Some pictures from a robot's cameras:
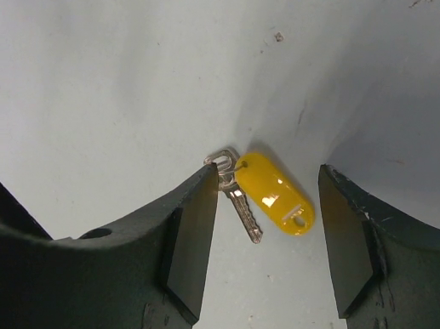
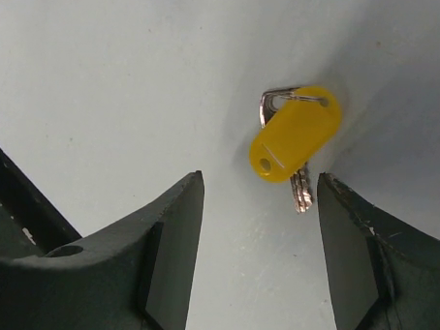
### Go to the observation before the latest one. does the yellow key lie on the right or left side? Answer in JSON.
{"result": "right"}

